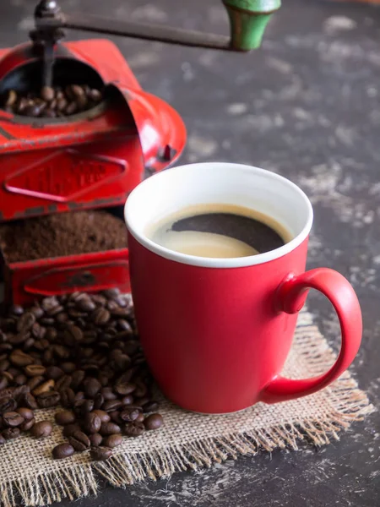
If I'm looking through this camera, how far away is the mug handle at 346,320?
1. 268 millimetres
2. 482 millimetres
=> 2
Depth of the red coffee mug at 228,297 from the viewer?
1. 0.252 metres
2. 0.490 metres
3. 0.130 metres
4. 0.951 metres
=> 2
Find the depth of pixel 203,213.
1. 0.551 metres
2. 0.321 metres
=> 1
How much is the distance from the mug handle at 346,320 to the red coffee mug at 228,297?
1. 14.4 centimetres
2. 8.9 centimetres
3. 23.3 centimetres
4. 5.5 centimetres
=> 4
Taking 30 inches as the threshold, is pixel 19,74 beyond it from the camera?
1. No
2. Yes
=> 1
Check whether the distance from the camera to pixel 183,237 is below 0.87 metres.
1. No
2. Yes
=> 2
